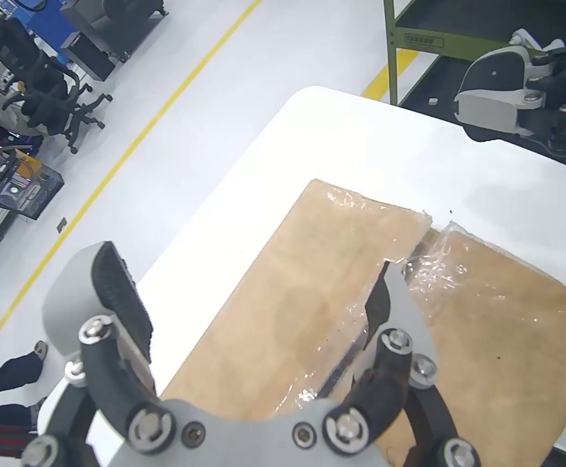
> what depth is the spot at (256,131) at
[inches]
Close to 57.4 inches.
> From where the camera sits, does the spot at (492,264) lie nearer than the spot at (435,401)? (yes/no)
no
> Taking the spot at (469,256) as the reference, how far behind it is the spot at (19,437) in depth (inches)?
About 32.8 inches.
